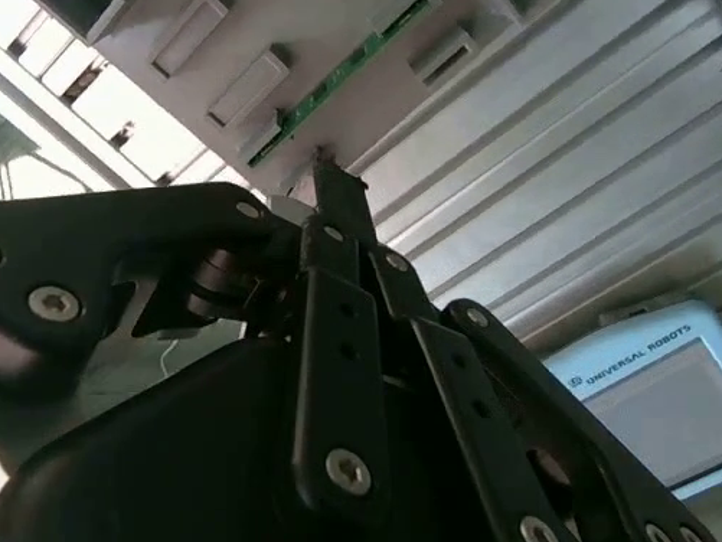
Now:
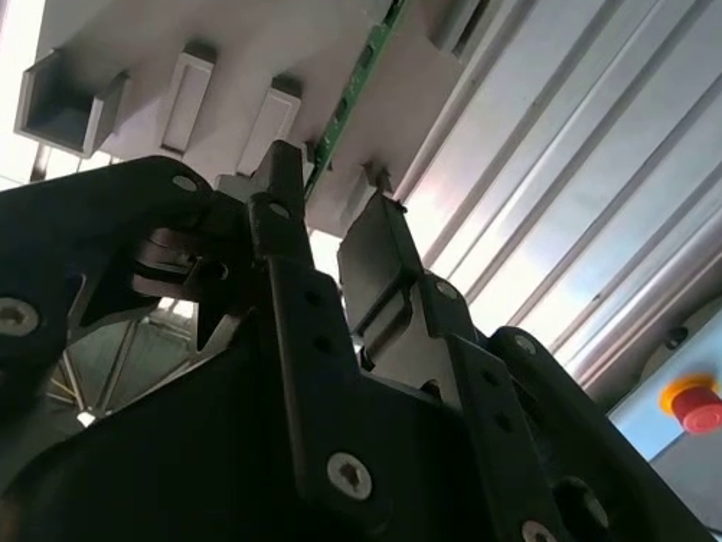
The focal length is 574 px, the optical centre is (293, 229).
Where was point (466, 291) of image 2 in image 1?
hidden
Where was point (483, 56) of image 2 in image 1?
[443, 94]
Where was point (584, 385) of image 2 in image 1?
hidden
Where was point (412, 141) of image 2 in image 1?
[364, 142]
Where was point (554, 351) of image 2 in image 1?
hidden
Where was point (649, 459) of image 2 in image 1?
hidden
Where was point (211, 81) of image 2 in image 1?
[219, 24]
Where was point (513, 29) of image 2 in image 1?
[473, 82]
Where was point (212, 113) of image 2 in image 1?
[208, 52]
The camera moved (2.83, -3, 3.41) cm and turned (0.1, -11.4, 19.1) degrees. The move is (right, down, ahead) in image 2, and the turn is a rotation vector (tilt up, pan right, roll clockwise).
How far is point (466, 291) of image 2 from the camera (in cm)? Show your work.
Match in image 1: hidden, so can't triangulate
Depth ≈ 37.1 cm
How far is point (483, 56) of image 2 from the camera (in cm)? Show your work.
Match in image 1: (443, 94)
Lens distortion: small
Corrected for the turn = (443, 94) rotated by (-0.1, 11.4, -19.1) degrees = (513, 22)
Disparity in y = 22 − 56 = -34 px
Pixels from centre = 22 − 229 = -207 px
Depth = (focal length × move down − pixels from centre × move ahead) ÷ disparity = (574 × (-3) − (-207) × 3.41) ÷ (-34) = (-1722 − (-705.87)) ÷ (-34) = -1016.13 ÷ (-34) = 29.9 cm
